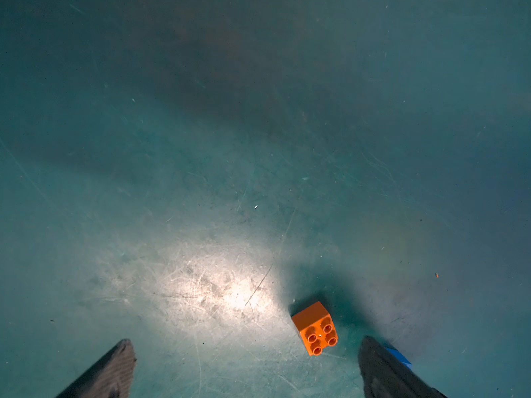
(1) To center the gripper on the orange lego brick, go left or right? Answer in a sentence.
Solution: That's right.
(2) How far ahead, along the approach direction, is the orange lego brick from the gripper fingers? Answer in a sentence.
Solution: I'd say 0.075 m.
